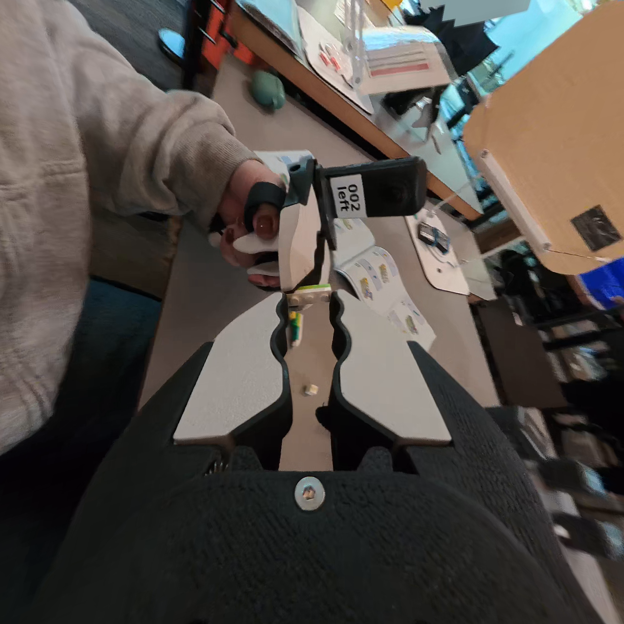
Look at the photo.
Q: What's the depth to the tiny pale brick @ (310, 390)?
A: 266 mm
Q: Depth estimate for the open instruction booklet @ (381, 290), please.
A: 405 mm
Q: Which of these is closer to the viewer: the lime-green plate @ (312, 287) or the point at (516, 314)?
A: The lime-green plate @ (312, 287)
